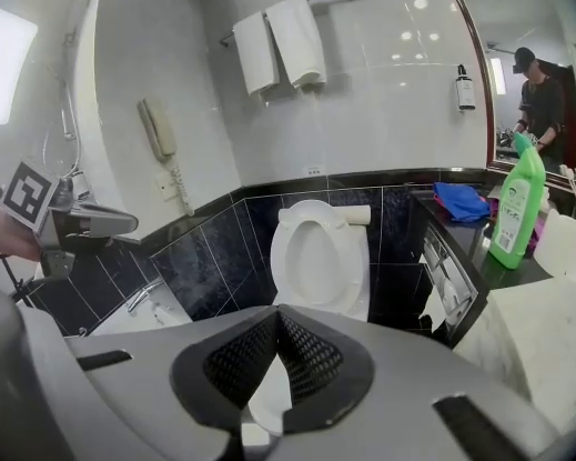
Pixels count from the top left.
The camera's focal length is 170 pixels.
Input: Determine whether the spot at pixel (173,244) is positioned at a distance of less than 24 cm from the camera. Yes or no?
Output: no
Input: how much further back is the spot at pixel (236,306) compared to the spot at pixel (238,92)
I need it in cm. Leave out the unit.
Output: 24.0
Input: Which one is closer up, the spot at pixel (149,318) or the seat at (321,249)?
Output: seat at (321,249)
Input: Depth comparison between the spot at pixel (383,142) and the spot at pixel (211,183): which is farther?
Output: spot at pixel (211,183)
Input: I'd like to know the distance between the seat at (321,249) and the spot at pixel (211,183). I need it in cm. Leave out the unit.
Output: 54.6
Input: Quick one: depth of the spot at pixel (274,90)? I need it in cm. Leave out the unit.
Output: 57.6
